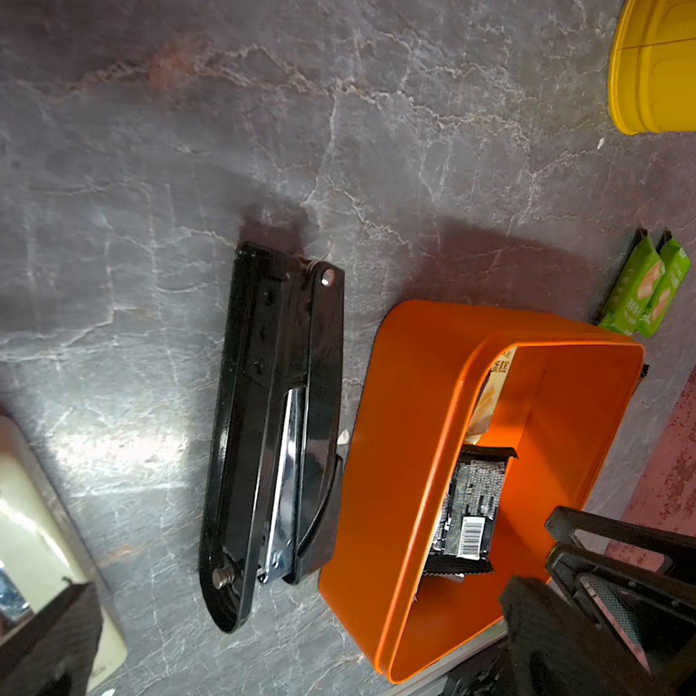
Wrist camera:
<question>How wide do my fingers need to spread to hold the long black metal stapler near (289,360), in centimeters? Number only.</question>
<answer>5.3</answer>
